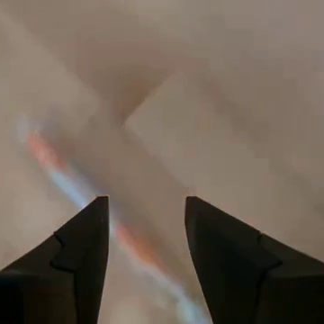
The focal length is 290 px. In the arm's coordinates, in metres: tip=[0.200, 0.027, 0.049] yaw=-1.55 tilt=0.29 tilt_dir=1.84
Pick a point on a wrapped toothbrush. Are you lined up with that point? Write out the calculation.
Wrapped toothbrush: at (52, 157)
Going straight down, the gripper lands at: (172, 149)
Offset right in the picture ≈ -0.074 m
Offset up in the picture ≈ -0.013 m
Picture right, in the arm's axes = (cos(yaw), sin(yaw)) = (cos(-1.55), sin(-1.55)) = (0.021, -1.000)
Picture up, in the arm's axes = (-sin(yaw), cos(yaw)) = (1.000, 0.021)
Move = offset right · picture right + offset up · picture up = -0.074 · (0.021, -1.000) + (-0.013) · (1.000, 0.021) = (-0.015, 0.074) m
New position = tip + move = (0.200, 0.027) + (-0.015, 0.074) = (0.185, 0.101) m
Distance to move = √((-0.015)² + 0.074²) = 0.076 m
Lined up (within 0.02 m)? 0.076 ≥ 0.02, so no
